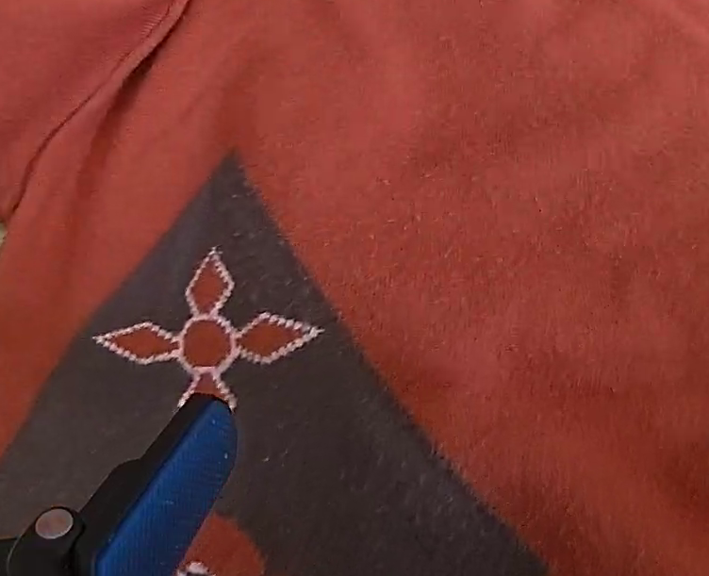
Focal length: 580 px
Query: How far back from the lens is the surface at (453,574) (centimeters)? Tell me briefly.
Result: The camera is separated from the surface at (453,574) by 13.3 centimeters.
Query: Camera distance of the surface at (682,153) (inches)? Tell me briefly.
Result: The surface at (682,153) lies at roughly 6.6 inches from the camera.
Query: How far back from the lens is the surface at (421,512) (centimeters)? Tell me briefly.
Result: Relative to the camera, the surface at (421,512) sits at a depth of 14.1 centimeters.
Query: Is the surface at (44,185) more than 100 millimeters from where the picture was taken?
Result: Yes
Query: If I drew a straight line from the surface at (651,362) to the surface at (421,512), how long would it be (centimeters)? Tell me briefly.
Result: Measured point to point, the surface at (651,362) and the surface at (421,512) are 7.3 centimeters apart.
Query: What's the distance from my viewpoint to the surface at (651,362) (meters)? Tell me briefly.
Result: In this image, the depth of the surface at (651,362) is roughly 0.142 meters.
